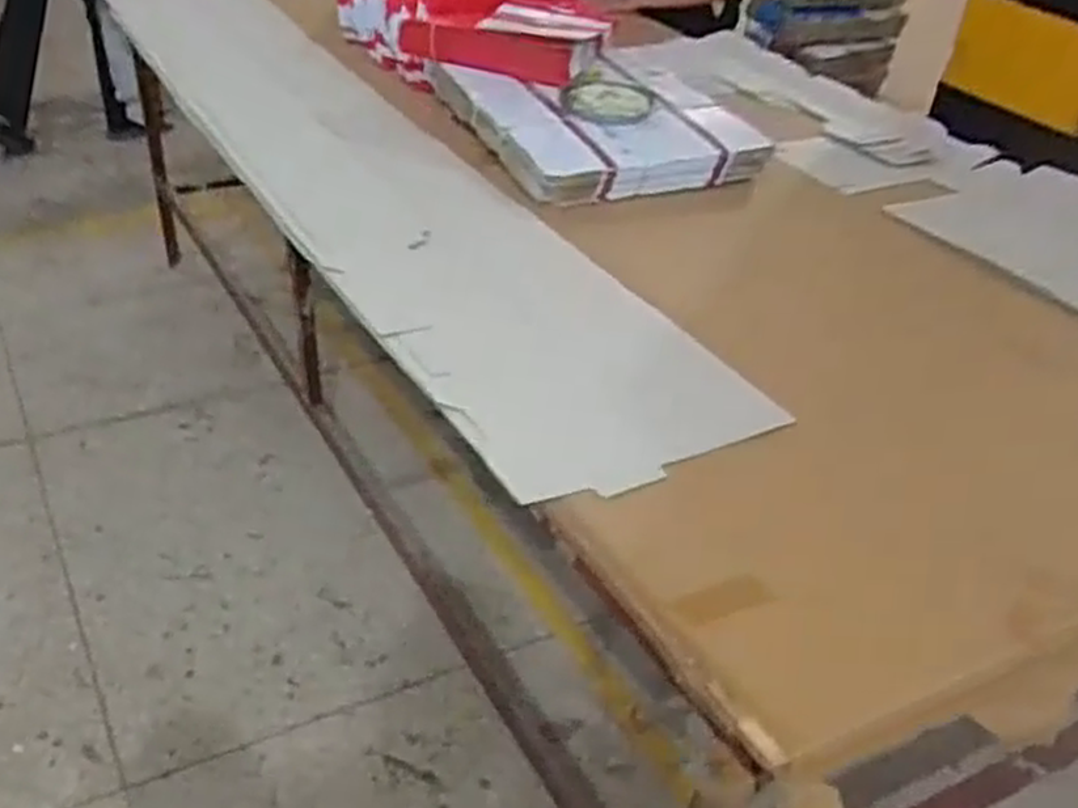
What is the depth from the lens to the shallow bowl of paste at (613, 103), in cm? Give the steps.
Edge pixels: (560, 102), (655, 102)
True size across the line of sight ≈ 17.0 cm
Size in pixels = 655 − 560 = 95 px
Focal length ≈ 970 px
Depth = focal length × true size / size in pixels = 970 × 17.0 / 95 = 173.6 cm
